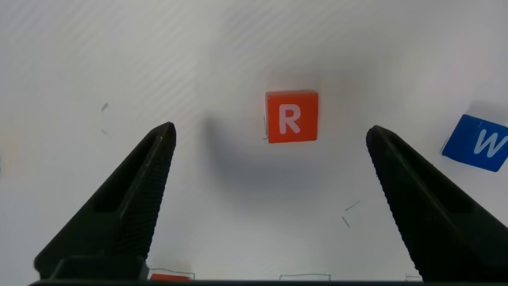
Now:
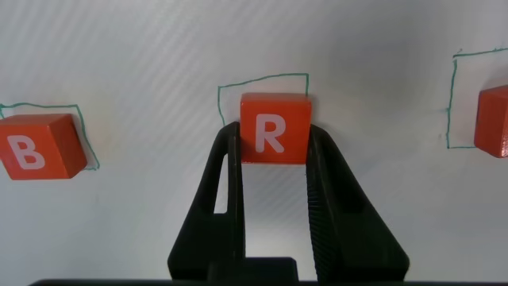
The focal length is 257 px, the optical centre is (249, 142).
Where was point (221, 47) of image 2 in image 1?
[288, 258]
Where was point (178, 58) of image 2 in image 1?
[263, 260]
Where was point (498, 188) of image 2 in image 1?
out of view
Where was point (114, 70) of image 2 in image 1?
[225, 260]
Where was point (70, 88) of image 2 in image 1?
[195, 265]
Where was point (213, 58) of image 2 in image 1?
[282, 262]
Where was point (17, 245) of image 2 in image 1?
out of view
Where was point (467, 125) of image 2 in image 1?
out of view
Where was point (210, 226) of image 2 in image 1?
on the gripper
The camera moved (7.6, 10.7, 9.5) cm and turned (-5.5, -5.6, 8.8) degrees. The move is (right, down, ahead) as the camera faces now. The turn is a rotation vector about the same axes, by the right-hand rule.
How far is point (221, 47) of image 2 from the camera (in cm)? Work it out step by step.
In image 1: (288, 258)
Lens distortion: small
Corrected for the turn = (288, 258) rotated by (5.5, 5.6, -8.8) degrees = (328, 223)
Disparity in y = 223 - 47 = 176 px
Pixels from centre = 223 - 142 = 81 px
Depth = (focal length * move down - pixels from centre * move ahead) / disparity = (257 * 10.7 - 81 * 9.5) / 176 = (2749.9 - 769.5) / 176 = 1980.4 / 176 = 11.3 cm
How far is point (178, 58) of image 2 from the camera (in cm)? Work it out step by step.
In image 1: (263, 260)
Lens distortion: small
Corrected for the turn = (263, 260) rotated by (5.5, 5.6, -8.8) degrees = (303, 227)
Disparity in y = 227 - 58 = 169 px
Pixels from centre = 227 - 142 = 85 px
Depth = (focal length * move down - pixels from centre * move ahead) / disparity = (257 * 10.7 - 85 * 9.5) / 169 = (2749.9 - 807.5) / 169 = 1942.4 / 169 = 11.5 cm
